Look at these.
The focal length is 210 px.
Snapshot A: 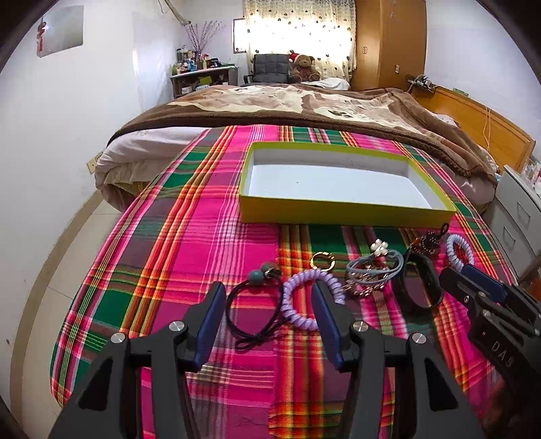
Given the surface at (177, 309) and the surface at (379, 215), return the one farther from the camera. The surface at (379, 215) is farther.
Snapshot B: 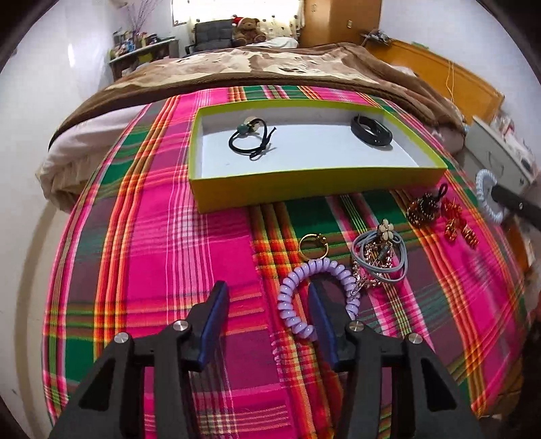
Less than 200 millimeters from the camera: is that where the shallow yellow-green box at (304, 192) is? yes
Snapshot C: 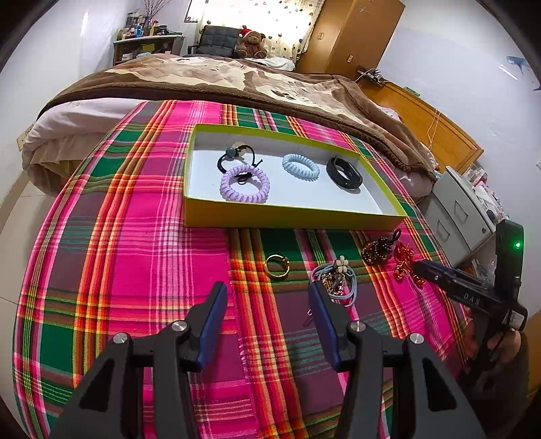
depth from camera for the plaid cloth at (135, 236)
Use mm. Estimated at 152 millimeters.
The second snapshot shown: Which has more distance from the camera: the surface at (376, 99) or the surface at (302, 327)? I'd go with the surface at (376, 99).
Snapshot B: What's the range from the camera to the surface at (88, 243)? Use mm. Approximately 137 millimeters.
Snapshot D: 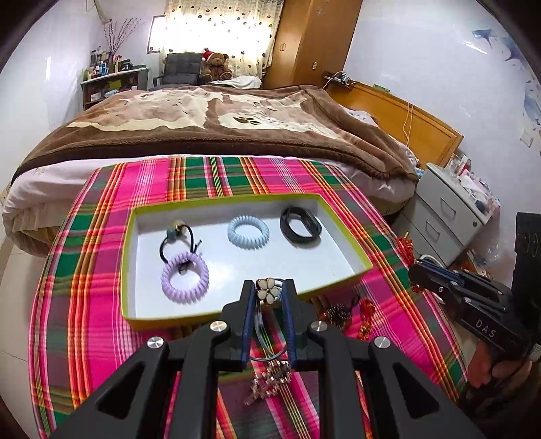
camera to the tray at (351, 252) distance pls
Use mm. Its depth is about 272 millimeters.
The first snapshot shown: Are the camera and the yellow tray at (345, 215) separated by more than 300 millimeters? no
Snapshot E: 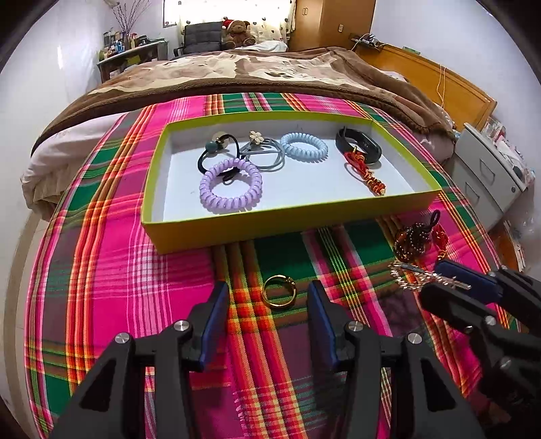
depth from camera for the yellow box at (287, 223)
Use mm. Looks like 140 millimeters.
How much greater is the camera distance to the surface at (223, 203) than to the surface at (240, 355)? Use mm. About 52 millimeters further away.
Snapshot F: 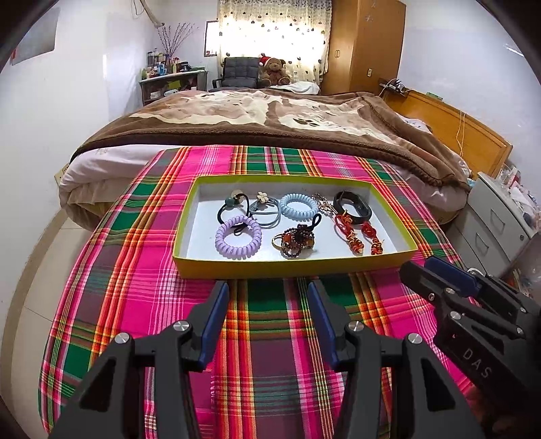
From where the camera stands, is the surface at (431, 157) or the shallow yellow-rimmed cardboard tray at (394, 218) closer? The shallow yellow-rimmed cardboard tray at (394, 218) is the nearer one.
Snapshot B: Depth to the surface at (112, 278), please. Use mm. Approximately 123 millimeters.
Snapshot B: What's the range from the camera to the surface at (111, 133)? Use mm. Roughly 386 millimeters from the viewpoint.
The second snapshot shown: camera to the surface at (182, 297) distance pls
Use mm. 121 millimeters, roughly.
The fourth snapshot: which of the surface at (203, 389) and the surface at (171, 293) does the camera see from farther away The surface at (171, 293) lies farther out.
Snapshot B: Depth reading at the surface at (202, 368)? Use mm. Roughly 63 millimeters from the viewpoint.
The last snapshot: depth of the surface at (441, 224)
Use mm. Looks like 745 millimeters.
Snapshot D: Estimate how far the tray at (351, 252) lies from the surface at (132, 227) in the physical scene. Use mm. Roughly 290 millimeters in a straight line.
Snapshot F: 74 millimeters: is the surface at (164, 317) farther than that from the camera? yes
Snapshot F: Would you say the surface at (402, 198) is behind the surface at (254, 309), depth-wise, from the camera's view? yes
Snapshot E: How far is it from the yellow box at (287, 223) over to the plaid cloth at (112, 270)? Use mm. ~136 millimeters
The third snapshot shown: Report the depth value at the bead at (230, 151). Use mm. Looks like 248 millimeters.
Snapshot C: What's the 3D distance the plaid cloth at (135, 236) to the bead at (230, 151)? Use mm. 157 millimeters
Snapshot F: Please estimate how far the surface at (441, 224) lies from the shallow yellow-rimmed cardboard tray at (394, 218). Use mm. I get 815 millimeters.
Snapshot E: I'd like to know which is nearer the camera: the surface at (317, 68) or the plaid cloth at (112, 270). The plaid cloth at (112, 270) sits closer.
